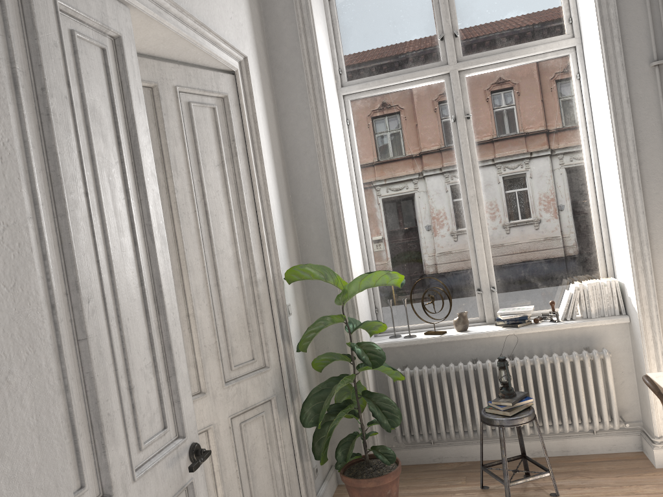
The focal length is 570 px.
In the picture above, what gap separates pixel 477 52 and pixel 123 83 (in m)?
2.88

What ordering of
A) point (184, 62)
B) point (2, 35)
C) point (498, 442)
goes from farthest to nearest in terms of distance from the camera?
1. point (498, 442)
2. point (184, 62)
3. point (2, 35)

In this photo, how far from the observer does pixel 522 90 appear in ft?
13.7

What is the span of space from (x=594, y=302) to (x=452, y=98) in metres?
1.78

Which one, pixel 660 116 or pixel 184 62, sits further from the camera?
pixel 660 116

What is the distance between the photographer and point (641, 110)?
3.56 metres

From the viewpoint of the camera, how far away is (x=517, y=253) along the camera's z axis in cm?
427

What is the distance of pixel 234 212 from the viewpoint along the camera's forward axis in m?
3.29

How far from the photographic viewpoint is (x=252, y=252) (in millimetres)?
3337

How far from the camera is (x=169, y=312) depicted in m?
2.30

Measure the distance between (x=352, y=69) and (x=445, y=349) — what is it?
2249 millimetres

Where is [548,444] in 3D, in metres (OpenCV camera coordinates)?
(1.53, 1.35, 4.05)

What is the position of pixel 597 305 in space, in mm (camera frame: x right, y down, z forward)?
(1834, 356, 3952)

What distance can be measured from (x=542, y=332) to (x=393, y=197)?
57.8 inches

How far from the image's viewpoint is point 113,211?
6.77 ft

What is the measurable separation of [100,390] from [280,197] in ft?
7.36

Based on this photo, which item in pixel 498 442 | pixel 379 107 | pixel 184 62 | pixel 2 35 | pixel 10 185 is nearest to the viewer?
pixel 10 185

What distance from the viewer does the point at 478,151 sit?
428 cm

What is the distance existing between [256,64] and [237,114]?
603mm

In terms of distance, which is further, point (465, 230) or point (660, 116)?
point (465, 230)

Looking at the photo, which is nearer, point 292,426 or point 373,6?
point 292,426

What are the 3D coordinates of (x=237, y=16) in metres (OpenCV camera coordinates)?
(-0.58, -1.46, 3.54)

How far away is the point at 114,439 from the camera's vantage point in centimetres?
185
